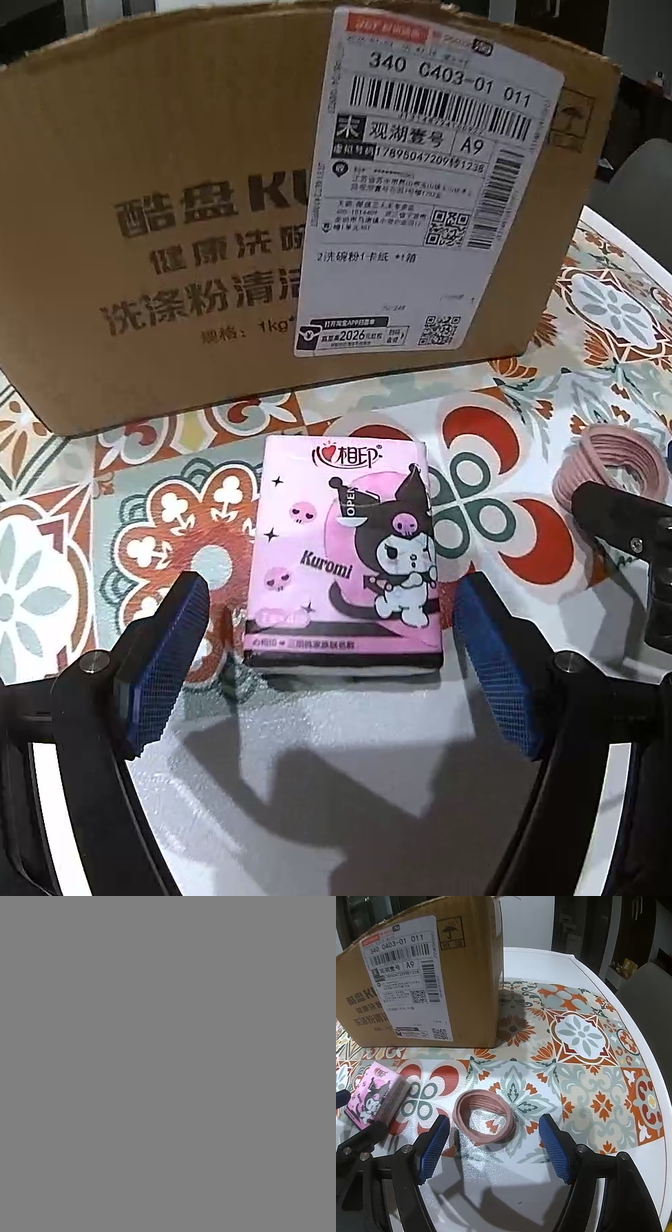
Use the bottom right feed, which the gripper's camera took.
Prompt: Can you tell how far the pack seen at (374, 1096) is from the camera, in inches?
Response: approx. 4.2 in

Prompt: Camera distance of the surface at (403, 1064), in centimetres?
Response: approx. 16.0 cm

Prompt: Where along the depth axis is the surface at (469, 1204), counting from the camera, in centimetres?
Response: approx. 8.4 cm

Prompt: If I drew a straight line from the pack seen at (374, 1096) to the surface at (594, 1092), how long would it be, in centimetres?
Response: approx. 21.2 cm

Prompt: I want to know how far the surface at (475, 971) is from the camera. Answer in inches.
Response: approx. 3.8 in

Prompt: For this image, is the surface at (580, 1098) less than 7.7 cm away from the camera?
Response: no

